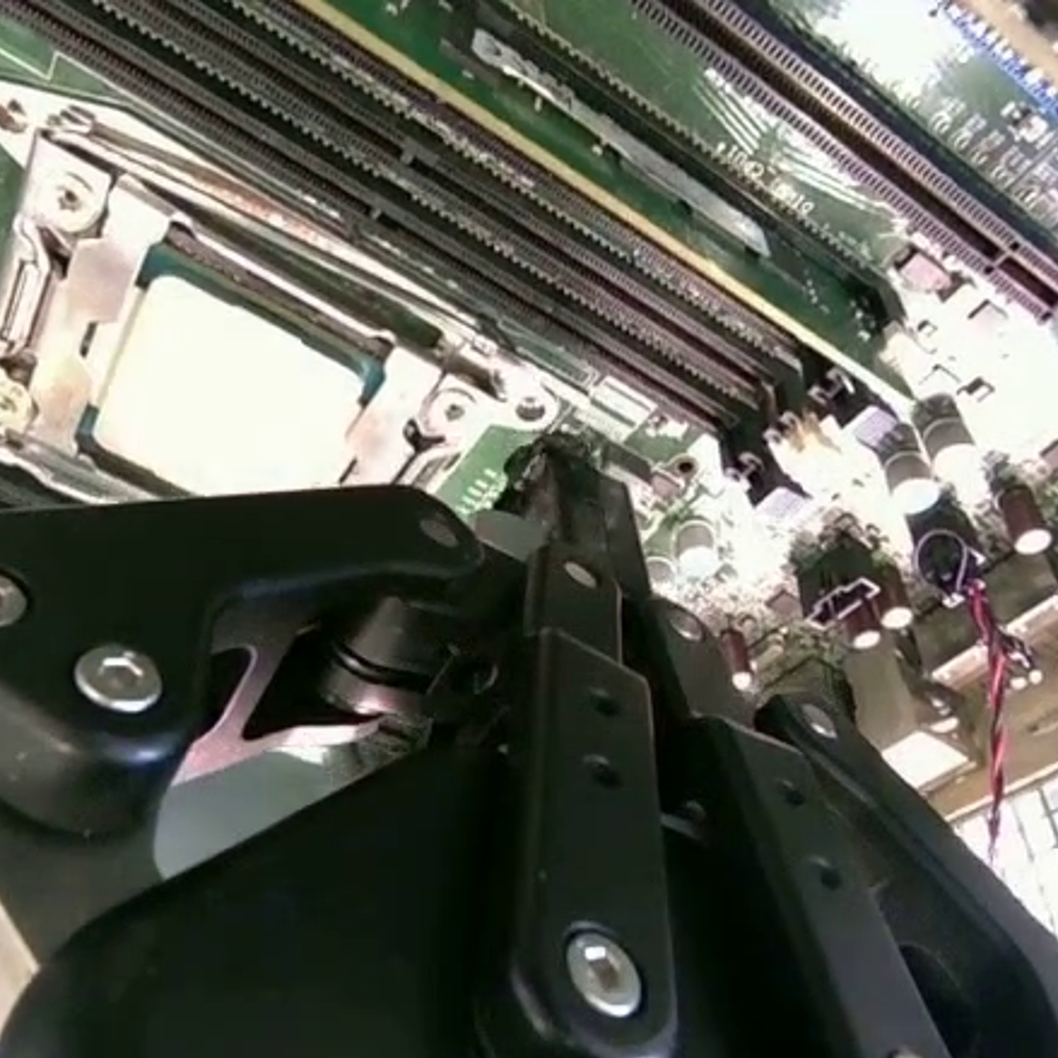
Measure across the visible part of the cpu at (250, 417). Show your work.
Actual span ~ 4.3 cm
Opposite edges: (119, 351), (343, 464)
Span in pixels = sqrt((343 - 119)**2 + (464 - 351)**2) = 251 px
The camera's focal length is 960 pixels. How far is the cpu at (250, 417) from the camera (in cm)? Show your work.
Distance from the camera = focal length * actual span / span in pixels = 960 * 4.3 / 251 = 16.4 cm
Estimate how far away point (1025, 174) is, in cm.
13.9
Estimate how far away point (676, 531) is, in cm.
19.3
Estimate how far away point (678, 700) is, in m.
0.111
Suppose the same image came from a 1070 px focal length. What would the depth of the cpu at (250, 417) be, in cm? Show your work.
Distance from the camera = focal length * actual span / span in pixels = 1070 * 4.3 / 251 = 18.3 cm
